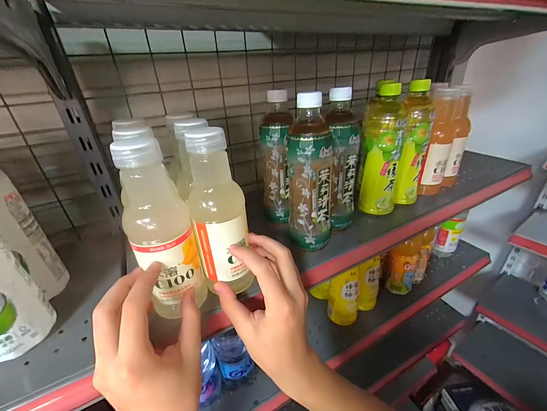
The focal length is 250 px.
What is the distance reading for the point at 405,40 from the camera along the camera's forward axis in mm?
623

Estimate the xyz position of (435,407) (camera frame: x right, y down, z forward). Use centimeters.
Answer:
(80.0, 99.7, 124.2)

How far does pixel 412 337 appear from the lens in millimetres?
1099

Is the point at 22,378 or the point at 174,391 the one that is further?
the point at 22,378

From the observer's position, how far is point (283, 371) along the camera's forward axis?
0.261 metres

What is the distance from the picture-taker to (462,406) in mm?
1119

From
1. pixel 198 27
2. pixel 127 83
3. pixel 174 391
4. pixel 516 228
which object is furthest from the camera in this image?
pixel 516 228

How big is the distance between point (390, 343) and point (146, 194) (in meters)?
1.309

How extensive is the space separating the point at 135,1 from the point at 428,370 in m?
1.589

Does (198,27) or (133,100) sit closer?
(198,27)

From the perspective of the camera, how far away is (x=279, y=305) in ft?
0.836

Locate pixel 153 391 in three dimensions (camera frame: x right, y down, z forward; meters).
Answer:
(-0.097, 0.150, 0.203)

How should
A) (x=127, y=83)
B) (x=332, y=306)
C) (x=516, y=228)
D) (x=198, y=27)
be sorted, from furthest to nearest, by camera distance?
(x=516, y=228), (x=332, y=306), (x=127, y=83), (x=198, y=27)

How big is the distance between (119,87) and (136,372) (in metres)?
0.479

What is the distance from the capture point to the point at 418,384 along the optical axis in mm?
1194

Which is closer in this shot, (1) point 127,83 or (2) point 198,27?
(2) point 198,27

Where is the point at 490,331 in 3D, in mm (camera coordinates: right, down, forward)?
(1023, 594, 1186)

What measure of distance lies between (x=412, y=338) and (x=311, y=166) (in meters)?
1.149

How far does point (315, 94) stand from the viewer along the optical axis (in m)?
0.300

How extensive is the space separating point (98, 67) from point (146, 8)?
6.02 inches

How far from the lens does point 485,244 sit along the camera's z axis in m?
1.176

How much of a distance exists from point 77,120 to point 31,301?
9.72 inches

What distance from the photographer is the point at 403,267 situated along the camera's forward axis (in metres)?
0.598
